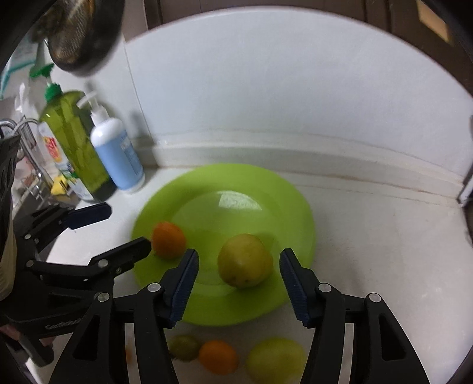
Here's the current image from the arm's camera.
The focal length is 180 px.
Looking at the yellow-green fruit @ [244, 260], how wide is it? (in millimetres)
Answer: ~47 millimetres
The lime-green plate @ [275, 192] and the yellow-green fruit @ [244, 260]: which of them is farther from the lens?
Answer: the lime-green plate
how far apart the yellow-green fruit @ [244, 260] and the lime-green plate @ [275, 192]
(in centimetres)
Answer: ~11.9 centimetres
